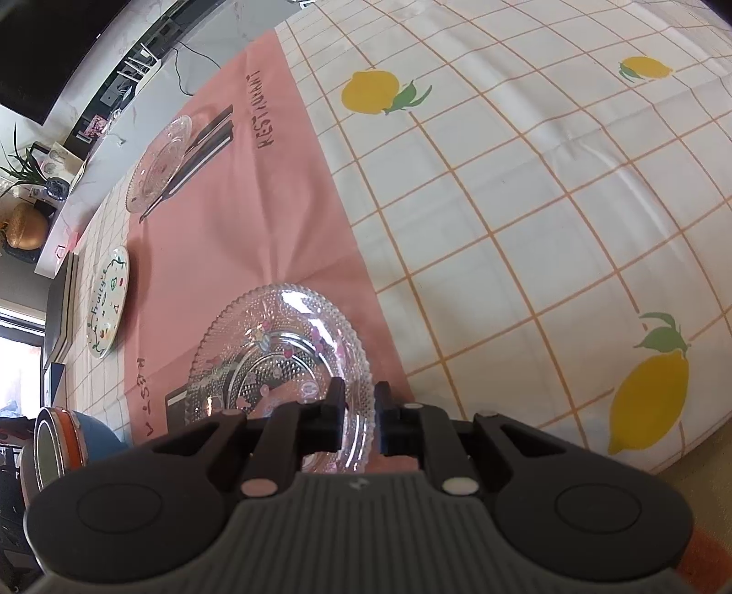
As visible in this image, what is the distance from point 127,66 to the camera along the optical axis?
1.054 meters

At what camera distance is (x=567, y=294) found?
13.6cm

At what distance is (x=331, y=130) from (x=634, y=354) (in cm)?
23.8

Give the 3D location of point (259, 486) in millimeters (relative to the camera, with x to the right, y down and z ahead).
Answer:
(-19, 33, 55)

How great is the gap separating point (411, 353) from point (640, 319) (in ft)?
0.371

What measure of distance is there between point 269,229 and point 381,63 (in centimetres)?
16.6

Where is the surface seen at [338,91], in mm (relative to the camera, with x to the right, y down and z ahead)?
(-18, -176, 240)

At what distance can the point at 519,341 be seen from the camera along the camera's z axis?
5.60 inches

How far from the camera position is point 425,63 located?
0.208 meters

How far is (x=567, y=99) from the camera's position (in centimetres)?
15.2

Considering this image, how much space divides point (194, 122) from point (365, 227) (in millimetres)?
334

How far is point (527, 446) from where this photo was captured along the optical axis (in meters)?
0.071

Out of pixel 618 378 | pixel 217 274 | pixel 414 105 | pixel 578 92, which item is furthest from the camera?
pixel 217 274

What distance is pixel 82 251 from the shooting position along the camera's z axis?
19.33 inches

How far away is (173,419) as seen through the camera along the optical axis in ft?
0.779

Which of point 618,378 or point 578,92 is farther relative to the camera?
point 578,92

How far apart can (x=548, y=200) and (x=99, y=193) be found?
207.0cm

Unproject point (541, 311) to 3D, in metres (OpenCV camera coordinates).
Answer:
(0.082, 0.002, 0.140)

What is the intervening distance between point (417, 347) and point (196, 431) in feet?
0.370

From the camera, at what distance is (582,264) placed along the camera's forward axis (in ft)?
0.443

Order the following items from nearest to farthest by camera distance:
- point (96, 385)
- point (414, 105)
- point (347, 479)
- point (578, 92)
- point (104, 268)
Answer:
point (347, 479) → point (578, 92) → point (414, 105) → point (96, 385) → point (104, 268)

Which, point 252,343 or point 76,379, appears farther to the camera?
point 76,379

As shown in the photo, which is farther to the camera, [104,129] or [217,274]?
[104,129]
